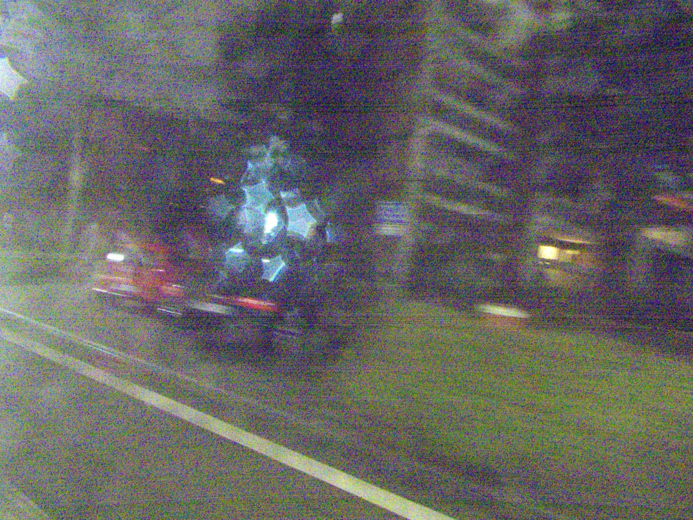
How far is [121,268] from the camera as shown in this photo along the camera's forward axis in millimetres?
9088

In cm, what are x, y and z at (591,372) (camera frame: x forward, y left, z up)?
(463, -268, -118)

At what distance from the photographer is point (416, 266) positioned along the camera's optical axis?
15.0 m

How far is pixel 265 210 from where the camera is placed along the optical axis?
1708 centimetres

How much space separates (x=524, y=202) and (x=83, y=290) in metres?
16.9

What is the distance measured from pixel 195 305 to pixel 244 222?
9.45 meters

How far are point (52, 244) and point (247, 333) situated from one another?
1484 inches

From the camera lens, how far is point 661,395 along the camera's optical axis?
16.6ft

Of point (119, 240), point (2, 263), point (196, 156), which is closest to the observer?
point (2, 263)

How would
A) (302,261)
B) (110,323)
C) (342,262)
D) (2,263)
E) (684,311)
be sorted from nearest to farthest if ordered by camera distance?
(110,323) → (2,263) → (684,311) → (342,262) → (302,261)

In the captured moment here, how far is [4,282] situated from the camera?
11308mm

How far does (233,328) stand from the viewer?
20.0 ft

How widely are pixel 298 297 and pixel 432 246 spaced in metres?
8.68

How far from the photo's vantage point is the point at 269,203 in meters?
17.8

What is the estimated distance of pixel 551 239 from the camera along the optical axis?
69.6 feet

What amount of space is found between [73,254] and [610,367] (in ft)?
51.1

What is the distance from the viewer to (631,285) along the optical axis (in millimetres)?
17523

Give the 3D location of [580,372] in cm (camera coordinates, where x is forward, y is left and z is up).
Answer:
(462, -255, -118)

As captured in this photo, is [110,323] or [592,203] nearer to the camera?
[110,323]

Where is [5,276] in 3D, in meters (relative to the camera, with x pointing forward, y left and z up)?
(11.45, 9.12, -0.42)

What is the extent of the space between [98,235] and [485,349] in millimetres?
46005

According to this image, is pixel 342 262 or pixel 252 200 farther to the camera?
pixel 342 262
